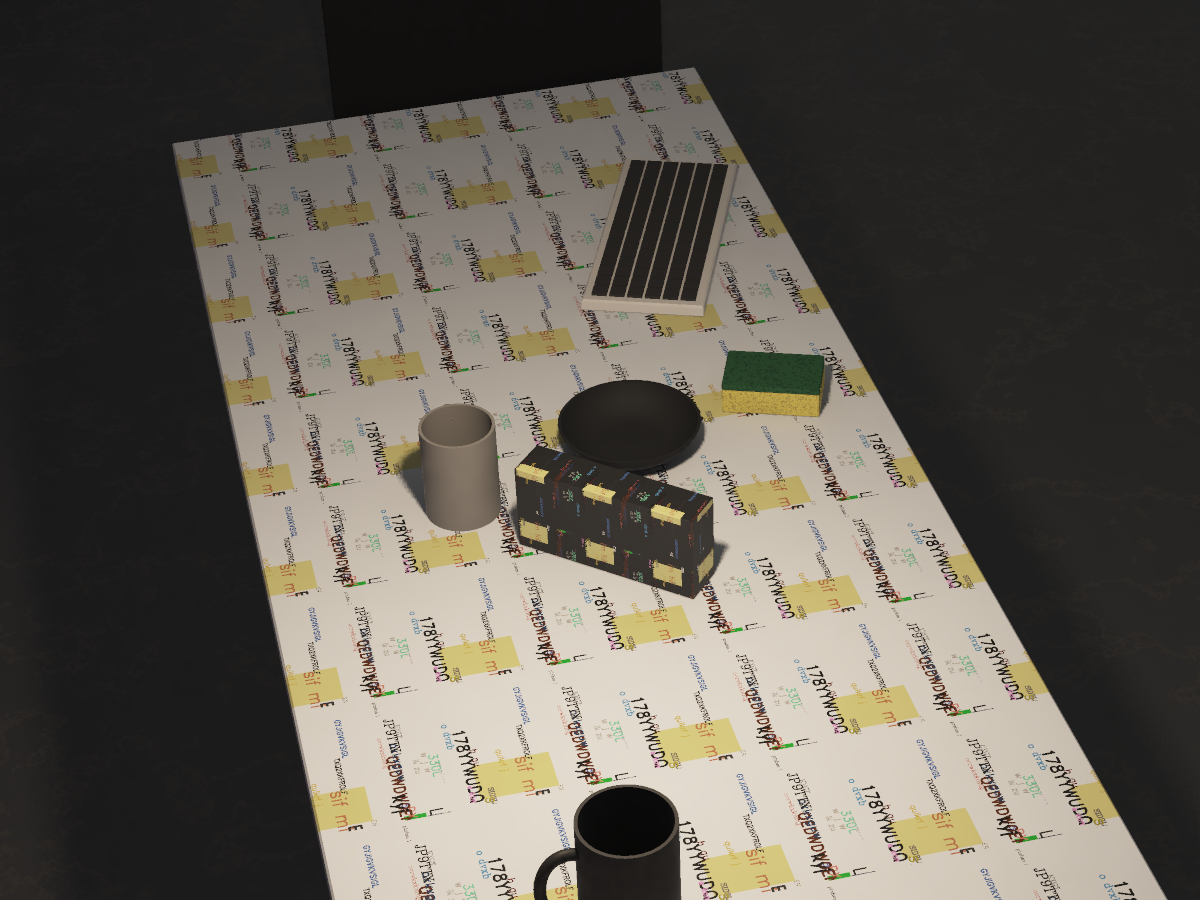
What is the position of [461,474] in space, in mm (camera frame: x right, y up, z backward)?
(-129, -23, -2458)

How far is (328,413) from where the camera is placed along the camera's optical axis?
2662mm

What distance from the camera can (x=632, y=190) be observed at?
2961 millimetres

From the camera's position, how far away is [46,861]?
3.208 m

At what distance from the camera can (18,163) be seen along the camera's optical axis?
15.081 feet

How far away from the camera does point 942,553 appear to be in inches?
96.18

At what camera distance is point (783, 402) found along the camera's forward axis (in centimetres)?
261.9

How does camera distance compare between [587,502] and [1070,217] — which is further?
[1070,217]

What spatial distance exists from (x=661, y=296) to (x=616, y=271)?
0.067 meters

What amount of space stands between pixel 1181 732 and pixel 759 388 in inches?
39.32

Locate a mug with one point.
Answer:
(460,467)

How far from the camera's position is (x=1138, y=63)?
4738 millimetres

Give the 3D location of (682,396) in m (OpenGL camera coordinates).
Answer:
(0.082, 0.053, -2.610)

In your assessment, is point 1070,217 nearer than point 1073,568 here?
No

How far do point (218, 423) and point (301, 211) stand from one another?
1.010 meters

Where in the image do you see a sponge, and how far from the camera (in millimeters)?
(773, 383), 2617 millimeters

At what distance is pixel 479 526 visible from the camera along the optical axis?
8.198 feet

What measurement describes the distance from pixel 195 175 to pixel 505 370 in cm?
56.1

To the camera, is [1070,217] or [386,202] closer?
[386,202]
